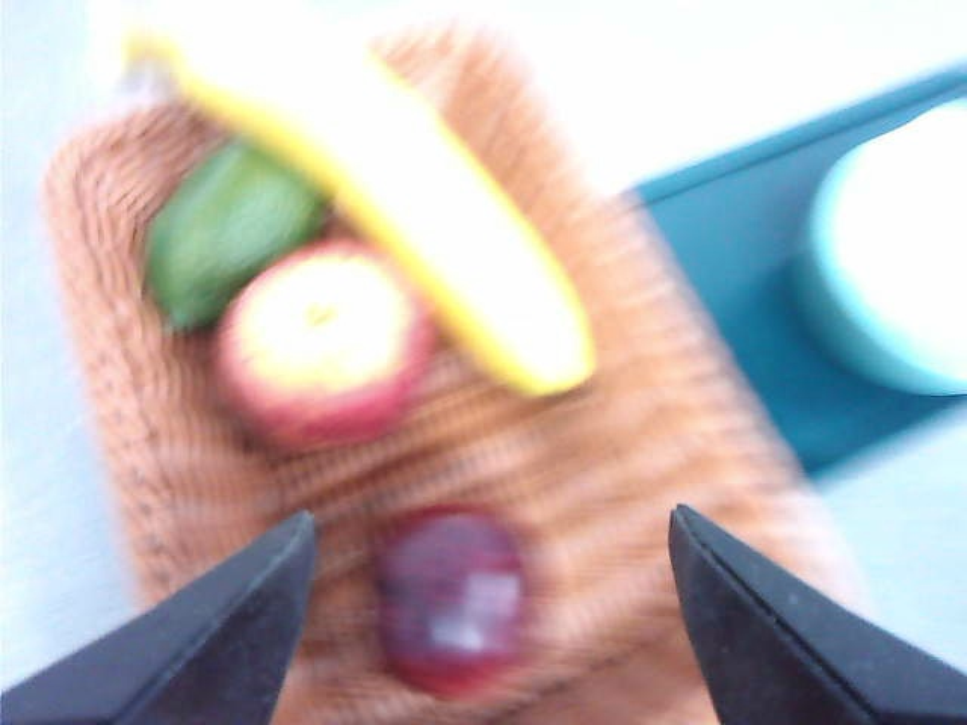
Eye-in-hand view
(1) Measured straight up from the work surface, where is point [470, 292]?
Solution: about 5.6 centimetres
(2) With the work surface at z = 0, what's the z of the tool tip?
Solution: about 16.3 centimetres
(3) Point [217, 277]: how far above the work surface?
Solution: about 5.6 centimetres
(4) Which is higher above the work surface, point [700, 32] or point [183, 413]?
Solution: point [183, 413]
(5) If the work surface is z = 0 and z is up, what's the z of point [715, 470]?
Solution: about 6.1 centimetres
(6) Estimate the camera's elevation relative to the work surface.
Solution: about 28.9 centimetres
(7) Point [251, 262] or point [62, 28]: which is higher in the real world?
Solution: point [251, 262]
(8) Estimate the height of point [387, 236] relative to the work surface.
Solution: about 6.2 centimetres
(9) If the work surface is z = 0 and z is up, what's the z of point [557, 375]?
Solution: about 3.8 centimetres
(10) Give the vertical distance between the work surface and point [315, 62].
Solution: about 9.3 centimetres
